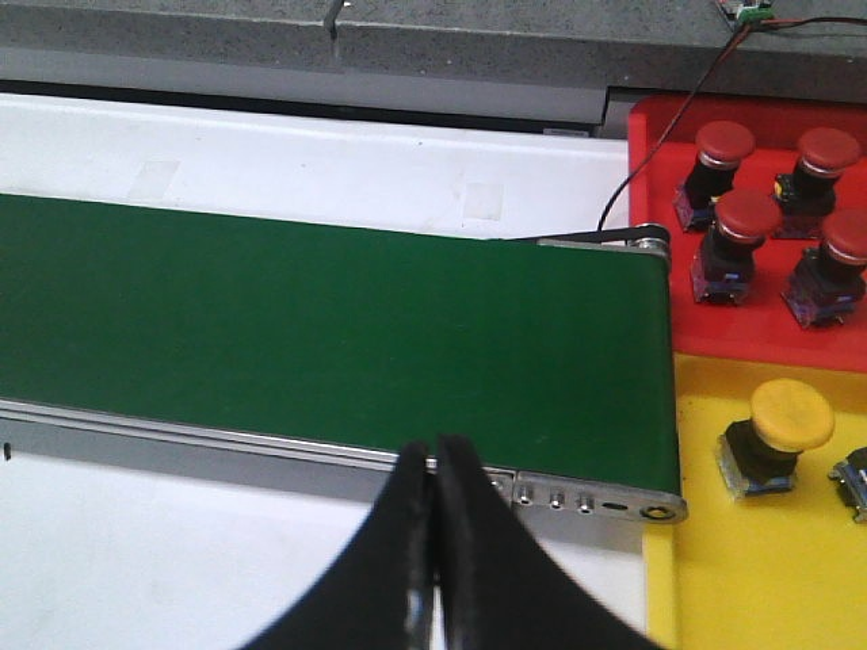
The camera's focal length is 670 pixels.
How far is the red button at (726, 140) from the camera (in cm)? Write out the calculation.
Physical span ≈ 3.5 cm
Edge pixels: (700, 130), (751, 151)
Apparent span = √((751 - 700)² + (151 - 130)²) = 55 px
Distance = focal length × physical span / apparent span = 670 × 3.5 / 55 = 42.6 cm
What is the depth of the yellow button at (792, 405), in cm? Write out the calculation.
Physical span ≈ 3.6 cm
Edge pixels: (792, 379), (792, 451)
Apparent span = 451 - 379 = 72 px
Distance = focal length × physical span / apparent span = 670 × 3.6 / 72 = 33.5 cm
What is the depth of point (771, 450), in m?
0.34
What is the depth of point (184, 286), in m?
0.40
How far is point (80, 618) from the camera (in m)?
0.35
